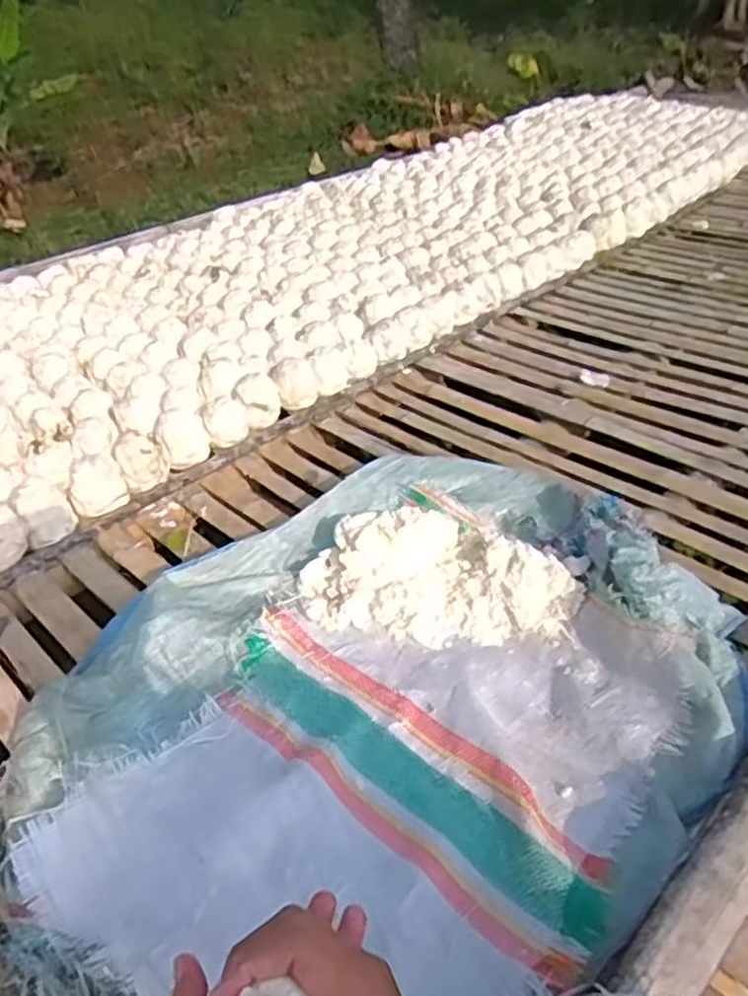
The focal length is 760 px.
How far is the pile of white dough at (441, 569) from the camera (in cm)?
101.3
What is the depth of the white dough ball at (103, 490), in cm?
120.6
